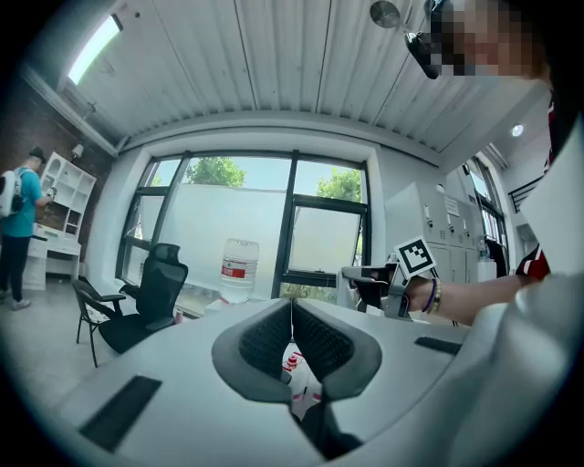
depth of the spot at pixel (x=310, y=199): 1610 mm
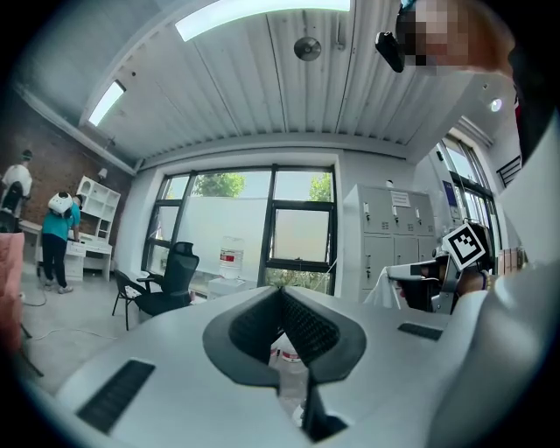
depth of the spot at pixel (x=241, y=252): 1410 mm
